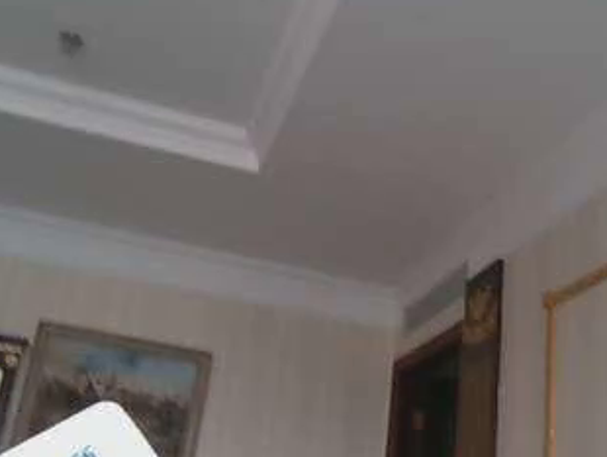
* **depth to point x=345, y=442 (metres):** 3.86
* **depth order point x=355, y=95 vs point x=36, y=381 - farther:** point x=36, y=381
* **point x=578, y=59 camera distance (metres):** 2.34
